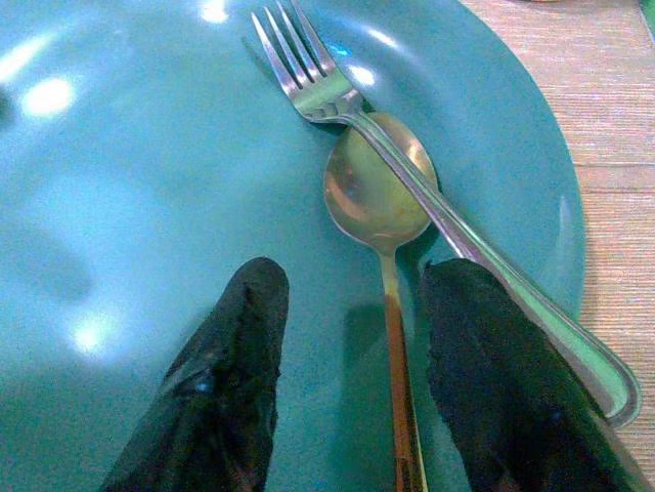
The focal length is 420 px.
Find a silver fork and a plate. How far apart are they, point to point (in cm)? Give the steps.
Silver fork: at (323, 96), depth ≈ 15.0 cm
Plate: at (162, 164), depth ≈ 14.3 cm
Gap across the image ≈ 6.1 cm
Depth gap = 15.0 − 14.3 = 0.7 cm
Straight-line distance = √(gap across the image² + depth gap²) = √(6.1² + 0.7²) = 6.1 cm
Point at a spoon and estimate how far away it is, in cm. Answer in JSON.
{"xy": [372, 205], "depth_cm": 13.0}
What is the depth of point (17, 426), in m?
0.106
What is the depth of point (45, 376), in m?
0.113
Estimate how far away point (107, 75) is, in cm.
15.1
